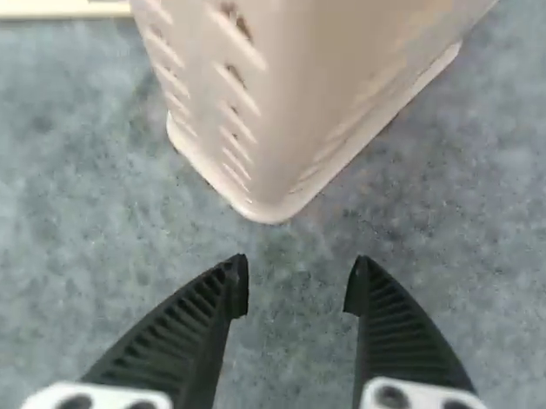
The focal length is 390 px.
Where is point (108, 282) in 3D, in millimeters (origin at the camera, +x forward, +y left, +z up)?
(154, 64, -31)

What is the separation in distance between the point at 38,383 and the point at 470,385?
0.469 feet

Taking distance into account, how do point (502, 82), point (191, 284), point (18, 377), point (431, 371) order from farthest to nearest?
point (502, 82), point (18, 377), point (191, 284), point (431, 371)

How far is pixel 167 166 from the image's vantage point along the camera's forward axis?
0.167 meters

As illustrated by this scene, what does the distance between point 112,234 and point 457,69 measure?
0.176 meters

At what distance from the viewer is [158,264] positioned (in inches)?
6.18

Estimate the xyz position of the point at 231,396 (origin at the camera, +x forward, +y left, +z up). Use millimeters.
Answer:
(149, 16, -72)

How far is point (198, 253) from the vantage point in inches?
6.28

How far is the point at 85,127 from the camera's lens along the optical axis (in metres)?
0.167

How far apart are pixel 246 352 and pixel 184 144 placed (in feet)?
0.288

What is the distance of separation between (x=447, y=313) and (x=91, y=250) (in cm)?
14.6

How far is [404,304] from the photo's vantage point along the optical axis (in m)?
0.107

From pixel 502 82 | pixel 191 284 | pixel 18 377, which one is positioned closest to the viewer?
pixel 191 284

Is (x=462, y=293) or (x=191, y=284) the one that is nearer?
(x=191, y=284)

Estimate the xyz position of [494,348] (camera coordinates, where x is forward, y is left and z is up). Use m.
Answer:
(0.163, -0.090, -0.059)

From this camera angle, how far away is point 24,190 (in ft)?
0.520

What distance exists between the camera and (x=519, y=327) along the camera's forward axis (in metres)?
0.166

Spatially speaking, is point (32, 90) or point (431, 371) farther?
point (32, 90)

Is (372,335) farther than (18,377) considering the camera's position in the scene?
No

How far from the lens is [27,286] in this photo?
0.150m

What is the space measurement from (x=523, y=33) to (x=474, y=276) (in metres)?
0.130

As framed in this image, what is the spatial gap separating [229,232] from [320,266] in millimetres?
40

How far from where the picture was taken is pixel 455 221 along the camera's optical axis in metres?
0.174
